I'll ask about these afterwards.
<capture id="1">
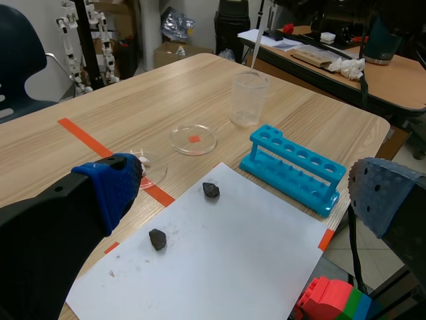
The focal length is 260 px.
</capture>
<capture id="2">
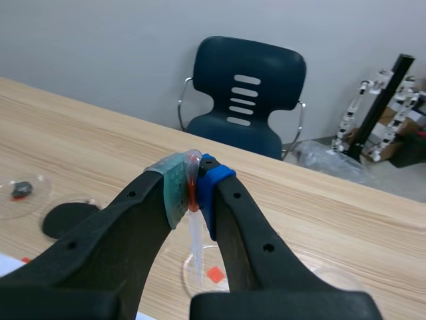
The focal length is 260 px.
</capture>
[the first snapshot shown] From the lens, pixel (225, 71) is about 786 mm away.
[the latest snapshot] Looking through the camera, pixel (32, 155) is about 501 mm away.
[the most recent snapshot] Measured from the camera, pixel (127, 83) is 1150 mm away.
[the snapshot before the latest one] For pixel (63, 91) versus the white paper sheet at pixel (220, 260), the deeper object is pixel (63, 91).
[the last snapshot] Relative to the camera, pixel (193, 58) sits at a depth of 1161 mm.
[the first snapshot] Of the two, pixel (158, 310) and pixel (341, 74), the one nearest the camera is pixel (158, 310).
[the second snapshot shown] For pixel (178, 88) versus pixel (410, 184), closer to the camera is pixel (178, 88).
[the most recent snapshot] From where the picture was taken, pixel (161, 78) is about 1176 mm away.
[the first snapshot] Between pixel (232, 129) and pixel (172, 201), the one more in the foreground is pixel (172, 201).
